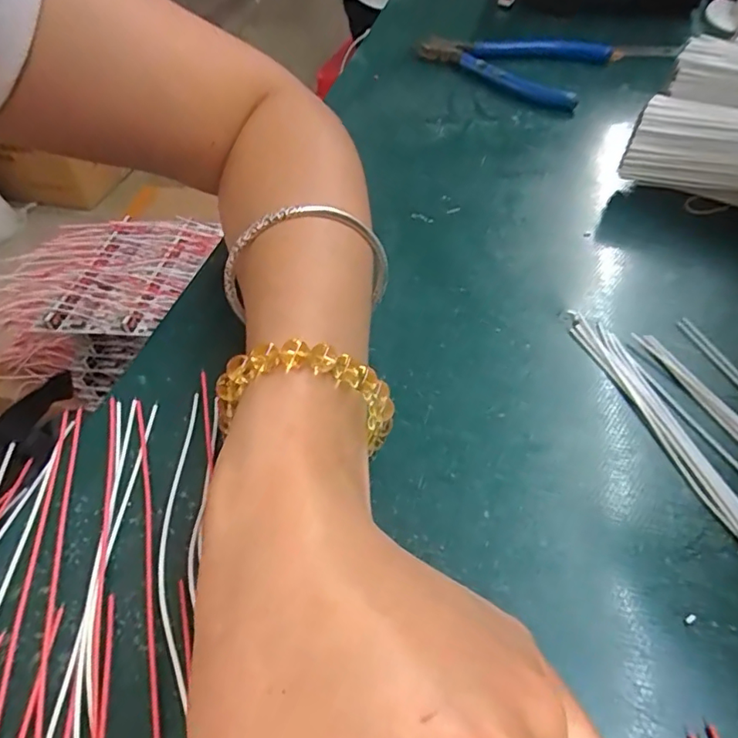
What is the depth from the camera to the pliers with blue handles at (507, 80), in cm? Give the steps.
Opposite edges: (419, 45), (575, 108)
True span parallel to the image plane ~ 12.9 cm
Span in the image = sqrt((575 - 419)**2 + (108 - 45)**2) = 168 px
Focal length ~ 550 px
Distance from the camera = focal length * true span / span in the image = 550 * 12.9 / 168 = 42.2 cm
